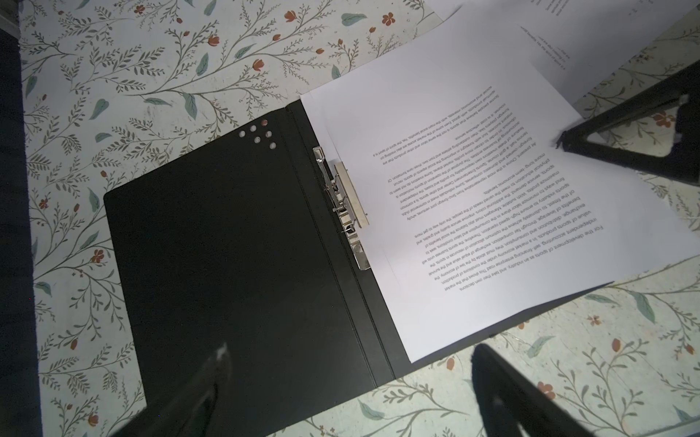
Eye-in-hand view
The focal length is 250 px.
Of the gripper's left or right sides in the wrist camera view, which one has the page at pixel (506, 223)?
Right.
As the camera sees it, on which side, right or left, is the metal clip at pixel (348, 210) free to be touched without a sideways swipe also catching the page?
Left.
